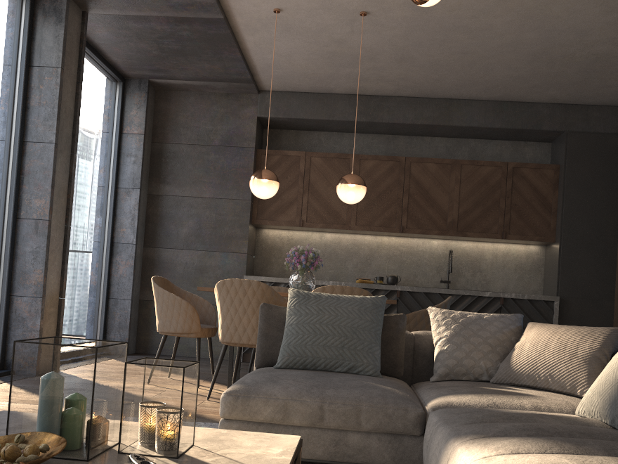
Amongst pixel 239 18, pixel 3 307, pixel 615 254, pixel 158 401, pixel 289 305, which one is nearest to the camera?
pixel 158 401

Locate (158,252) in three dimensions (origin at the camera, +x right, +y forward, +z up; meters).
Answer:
(-1.71, 7.03, -0.24)

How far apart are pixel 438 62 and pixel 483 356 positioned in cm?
373

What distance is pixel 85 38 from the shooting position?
211 inches

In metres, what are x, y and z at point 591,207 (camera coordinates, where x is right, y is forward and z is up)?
(3.04, 6.71, 0.26)

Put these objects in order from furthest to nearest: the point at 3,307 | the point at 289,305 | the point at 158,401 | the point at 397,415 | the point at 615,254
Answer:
the point at 615,254, the point at 3,307, the point at 289,305, the point at 397,415, the point at 158,401

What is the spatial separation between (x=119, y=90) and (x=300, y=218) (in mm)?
2394

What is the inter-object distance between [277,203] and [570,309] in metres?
3.41

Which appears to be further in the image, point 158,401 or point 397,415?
point 397,415

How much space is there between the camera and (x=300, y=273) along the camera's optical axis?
190 inches

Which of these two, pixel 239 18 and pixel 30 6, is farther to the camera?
pixel 239 18

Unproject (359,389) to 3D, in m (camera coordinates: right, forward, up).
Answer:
(0.21, 2.57, -0.66)

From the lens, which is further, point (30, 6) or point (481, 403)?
point (30, 6)

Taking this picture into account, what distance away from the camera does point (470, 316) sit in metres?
3.24

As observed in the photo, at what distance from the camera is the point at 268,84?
273 inches

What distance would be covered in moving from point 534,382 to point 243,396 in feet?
4.44

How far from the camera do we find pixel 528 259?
7193mm

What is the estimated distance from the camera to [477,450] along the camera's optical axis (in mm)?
1652

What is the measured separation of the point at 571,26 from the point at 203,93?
390 cm

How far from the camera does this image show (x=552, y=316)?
655 cm

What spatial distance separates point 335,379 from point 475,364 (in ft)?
2.55

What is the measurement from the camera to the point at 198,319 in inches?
185

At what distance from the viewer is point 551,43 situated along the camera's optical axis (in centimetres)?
545
